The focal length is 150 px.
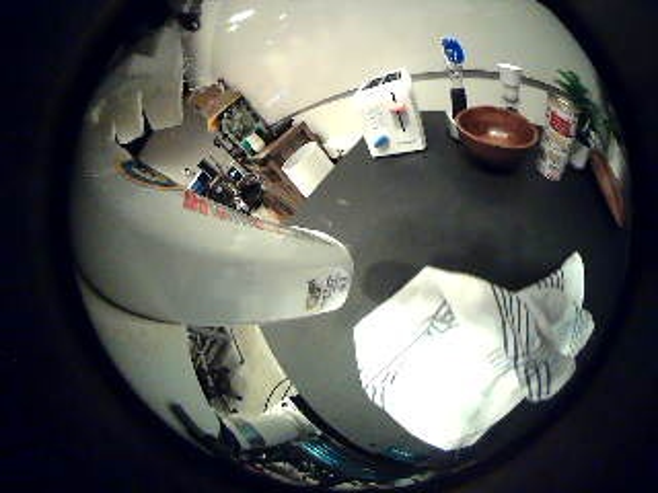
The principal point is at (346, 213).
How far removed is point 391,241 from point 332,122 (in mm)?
965

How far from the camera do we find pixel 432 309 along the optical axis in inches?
6.50

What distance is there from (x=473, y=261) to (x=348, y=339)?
0.767ft

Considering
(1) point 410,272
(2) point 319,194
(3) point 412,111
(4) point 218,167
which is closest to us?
(1) point 410,272

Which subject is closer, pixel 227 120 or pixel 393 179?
pixel 393 179

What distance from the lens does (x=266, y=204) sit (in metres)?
1.633

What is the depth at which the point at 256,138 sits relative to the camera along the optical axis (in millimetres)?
1031

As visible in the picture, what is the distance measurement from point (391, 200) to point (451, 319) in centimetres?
25.0

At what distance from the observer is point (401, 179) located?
1.161 feet

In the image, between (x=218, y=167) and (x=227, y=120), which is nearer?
(x=227, y=120)

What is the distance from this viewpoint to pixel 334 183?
466 mm

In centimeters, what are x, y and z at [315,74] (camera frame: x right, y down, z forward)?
(-19.2, -76.0, 68.4)

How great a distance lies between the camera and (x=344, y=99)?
0.740m

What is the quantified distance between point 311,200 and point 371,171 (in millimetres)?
200

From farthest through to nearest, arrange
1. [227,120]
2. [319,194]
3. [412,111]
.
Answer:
[227,120] → [319,194] → [412,111]

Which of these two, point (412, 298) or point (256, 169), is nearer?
point (412, 298)

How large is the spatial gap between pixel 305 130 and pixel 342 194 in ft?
2.873

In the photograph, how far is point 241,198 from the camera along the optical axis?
249.3 cm

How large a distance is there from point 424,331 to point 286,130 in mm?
1373

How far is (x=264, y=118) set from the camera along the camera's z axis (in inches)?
57.24

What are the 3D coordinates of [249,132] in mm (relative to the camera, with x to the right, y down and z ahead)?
(-808, -620, 1030)

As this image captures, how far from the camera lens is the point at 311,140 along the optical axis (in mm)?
1095

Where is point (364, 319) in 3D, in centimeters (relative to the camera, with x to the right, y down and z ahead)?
(2.4, 16.8, 20.3)
